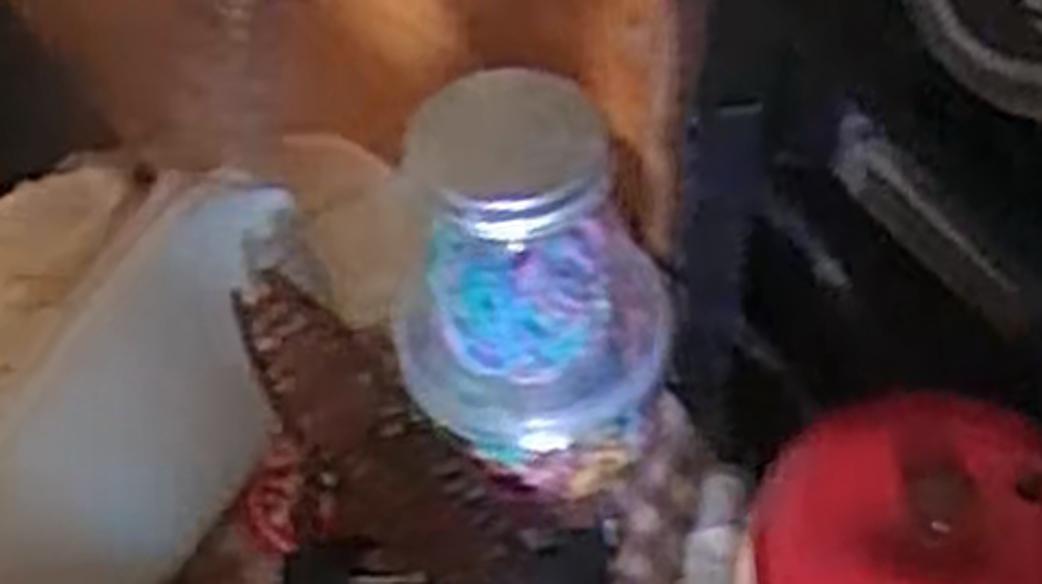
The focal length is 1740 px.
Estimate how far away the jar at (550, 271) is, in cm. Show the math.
Edges: (532, 69), (534, 478)
Physical span: about 12.1 cm
Apparent span = sqrt((534 - 532)^2 + (478 - 69)^2) = 409 px
Depth = focal length * physical span / apparent span = 1740 * 12.1 / 409 = 51.5 cm
